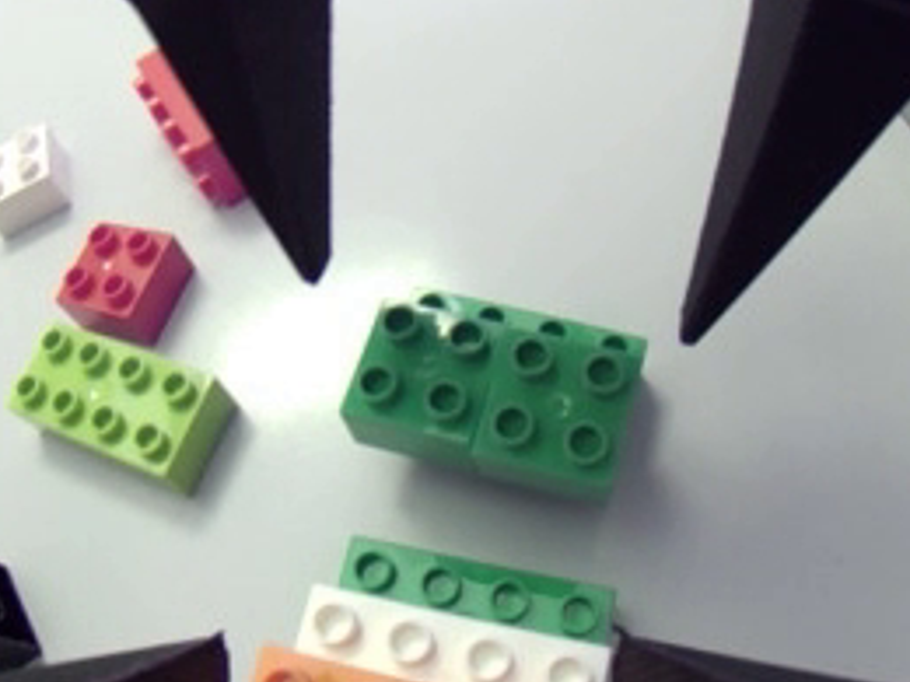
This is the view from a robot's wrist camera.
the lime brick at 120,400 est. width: 3.2 cm
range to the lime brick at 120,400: 21.1 cm
